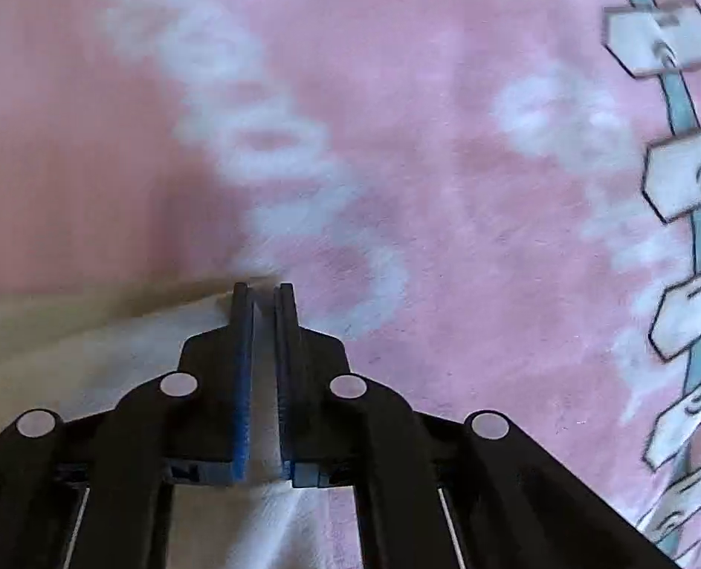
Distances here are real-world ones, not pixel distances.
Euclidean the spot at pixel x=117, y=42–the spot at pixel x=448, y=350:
172mm
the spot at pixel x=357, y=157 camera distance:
154mm
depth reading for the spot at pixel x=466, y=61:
156mm
